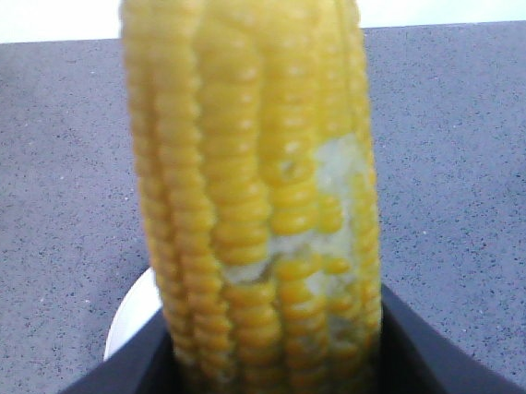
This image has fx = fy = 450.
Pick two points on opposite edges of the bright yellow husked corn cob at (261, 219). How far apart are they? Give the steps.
Real span ≈ 4.5 cm
Edges: (145, 229), (376, 210)
Span in the image = sqrt((376 - 145)^2 + (229 - 210)^2) = 232 px
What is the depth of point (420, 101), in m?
0.498
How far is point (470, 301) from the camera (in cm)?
40.6
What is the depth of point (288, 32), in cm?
7.1
